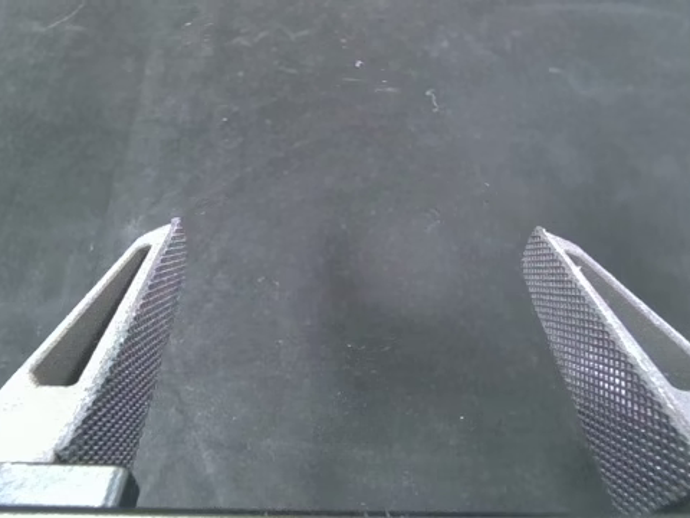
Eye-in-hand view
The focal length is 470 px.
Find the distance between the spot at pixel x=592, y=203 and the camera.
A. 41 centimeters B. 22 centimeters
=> B
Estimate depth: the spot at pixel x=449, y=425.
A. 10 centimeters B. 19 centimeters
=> B
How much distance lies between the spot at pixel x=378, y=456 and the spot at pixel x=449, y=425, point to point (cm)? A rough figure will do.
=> 3 centimeters
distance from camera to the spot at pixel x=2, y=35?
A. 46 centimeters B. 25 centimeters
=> B
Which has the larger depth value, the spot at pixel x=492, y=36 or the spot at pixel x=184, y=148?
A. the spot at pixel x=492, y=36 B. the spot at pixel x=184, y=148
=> A
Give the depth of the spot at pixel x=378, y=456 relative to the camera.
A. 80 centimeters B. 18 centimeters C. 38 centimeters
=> B
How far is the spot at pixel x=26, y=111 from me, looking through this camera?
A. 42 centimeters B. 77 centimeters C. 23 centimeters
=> C
